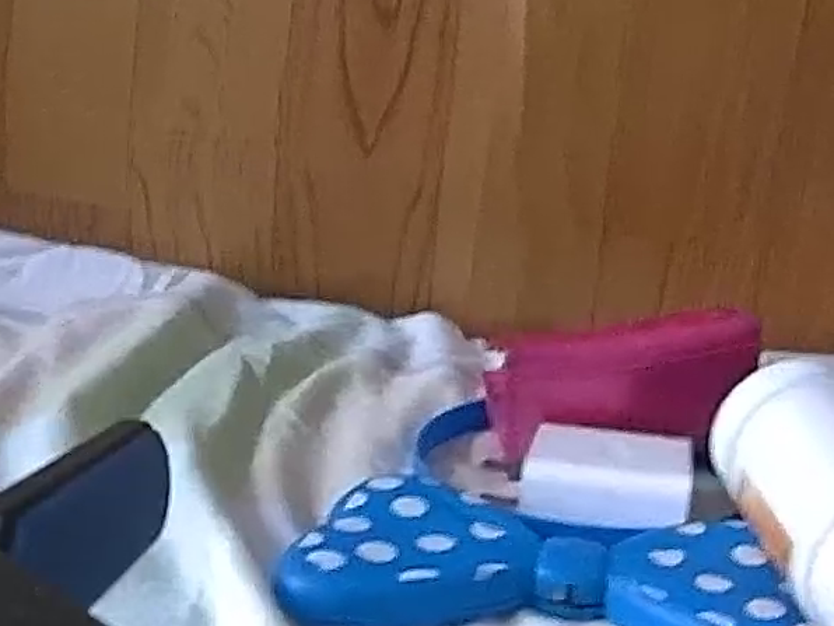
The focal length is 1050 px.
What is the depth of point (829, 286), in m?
0.552
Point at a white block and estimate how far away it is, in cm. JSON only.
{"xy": [606, 472], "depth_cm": 32.7}
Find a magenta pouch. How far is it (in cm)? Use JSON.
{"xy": [622, 377], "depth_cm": 37.1}
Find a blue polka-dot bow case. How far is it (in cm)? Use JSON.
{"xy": [532, 565], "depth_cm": 28.0}
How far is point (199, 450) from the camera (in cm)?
33.1
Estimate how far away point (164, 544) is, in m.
0.279
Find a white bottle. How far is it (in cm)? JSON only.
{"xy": [803, 475], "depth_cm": 25.8}
